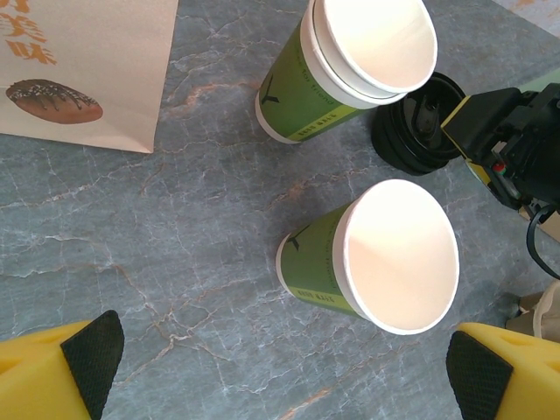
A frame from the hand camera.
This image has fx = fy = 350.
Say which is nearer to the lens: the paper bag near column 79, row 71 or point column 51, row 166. the paper bag near column 79, row 71
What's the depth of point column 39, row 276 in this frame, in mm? ~208 mm
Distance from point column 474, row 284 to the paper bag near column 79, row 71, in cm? ~41.5 cm
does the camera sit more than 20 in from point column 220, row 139 no
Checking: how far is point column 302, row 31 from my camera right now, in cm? ~20.5 cm
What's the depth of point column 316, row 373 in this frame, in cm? ~27.8 cm
